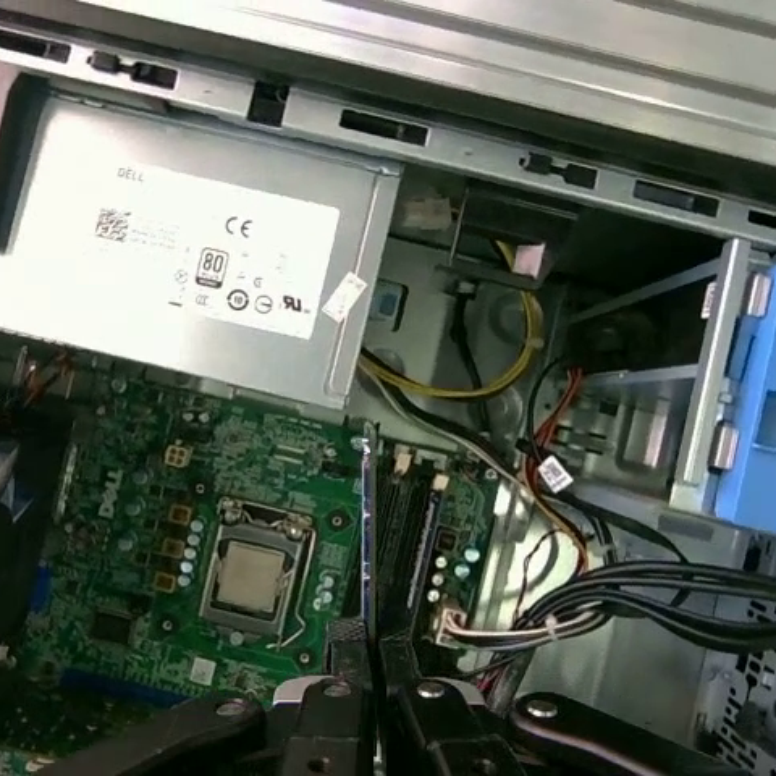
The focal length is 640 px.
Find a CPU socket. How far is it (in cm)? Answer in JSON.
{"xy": [254, 566], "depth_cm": 33.4}
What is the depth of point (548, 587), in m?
0.353
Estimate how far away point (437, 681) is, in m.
0.114
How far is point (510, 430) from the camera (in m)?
0.351
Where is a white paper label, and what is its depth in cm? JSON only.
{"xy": [231, 254], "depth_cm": 20.2}
